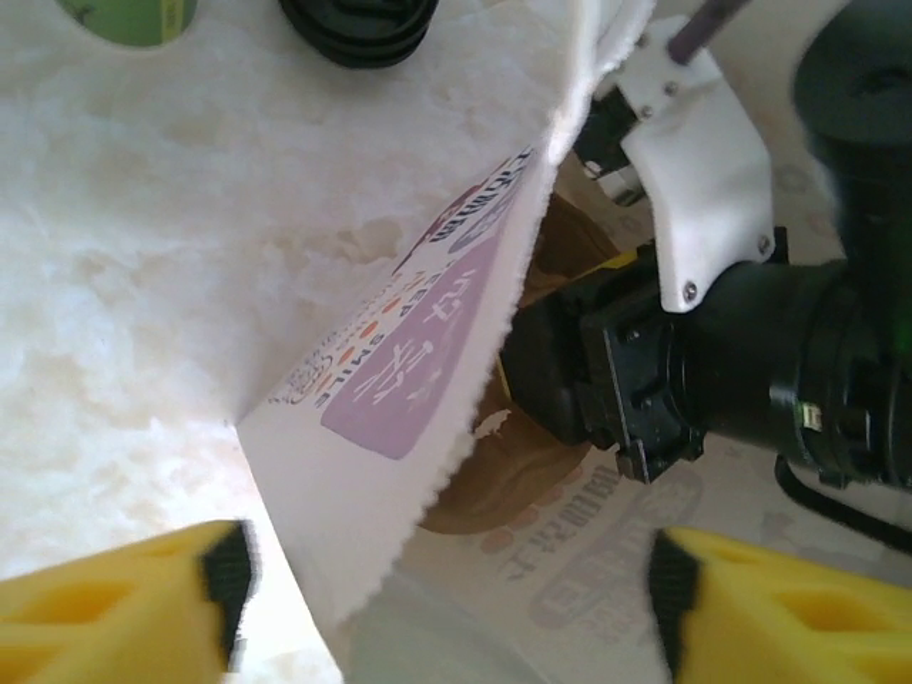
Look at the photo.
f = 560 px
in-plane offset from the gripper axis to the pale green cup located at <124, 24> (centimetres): left: 15, up: 9
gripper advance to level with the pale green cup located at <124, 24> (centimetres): 23
